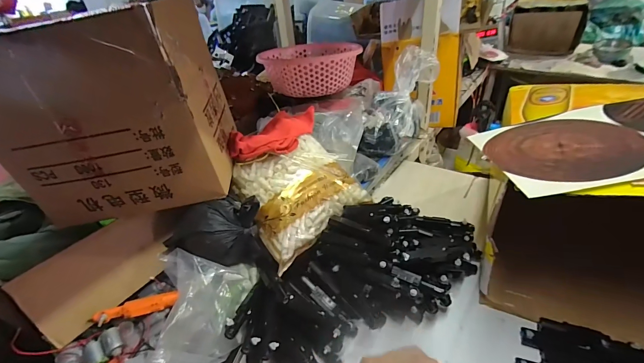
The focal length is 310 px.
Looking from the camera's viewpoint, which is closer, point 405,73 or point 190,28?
point 190,28

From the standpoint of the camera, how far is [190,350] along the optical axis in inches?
17.82

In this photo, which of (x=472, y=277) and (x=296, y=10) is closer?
(x=472, y=277)

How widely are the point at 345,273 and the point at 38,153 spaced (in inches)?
19.40

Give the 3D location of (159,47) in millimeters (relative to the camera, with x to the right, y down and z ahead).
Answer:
(-200, -164, 383)

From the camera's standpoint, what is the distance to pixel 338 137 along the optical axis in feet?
2.176

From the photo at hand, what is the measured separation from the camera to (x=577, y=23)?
1.349 m

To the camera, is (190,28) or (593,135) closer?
(593,135)

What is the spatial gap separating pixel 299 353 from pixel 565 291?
42.4cm

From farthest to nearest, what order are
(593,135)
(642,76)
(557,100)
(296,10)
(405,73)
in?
1. (296,10)
2. (642,76)
3. (405,73)
4. (557,100)
5. (593,135)

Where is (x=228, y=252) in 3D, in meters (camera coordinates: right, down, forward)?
(-0.158, 0.120, 0.528)

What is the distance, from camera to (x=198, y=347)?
0.458 metres

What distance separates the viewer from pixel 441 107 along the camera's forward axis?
1.003m

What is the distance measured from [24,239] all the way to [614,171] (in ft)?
2.811

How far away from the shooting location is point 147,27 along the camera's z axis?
14.56 inches

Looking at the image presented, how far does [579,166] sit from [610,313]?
9.75 inches

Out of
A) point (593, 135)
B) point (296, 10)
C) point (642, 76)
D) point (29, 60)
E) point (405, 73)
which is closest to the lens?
point (29, 60)

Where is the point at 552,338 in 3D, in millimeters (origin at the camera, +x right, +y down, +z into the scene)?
(321, 219, 437)

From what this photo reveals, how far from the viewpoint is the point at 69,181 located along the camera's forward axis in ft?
1.554

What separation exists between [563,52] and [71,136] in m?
1.889

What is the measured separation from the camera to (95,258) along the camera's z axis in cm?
49.5

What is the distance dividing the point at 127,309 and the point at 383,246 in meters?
0.404

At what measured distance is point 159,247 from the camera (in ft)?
1.784
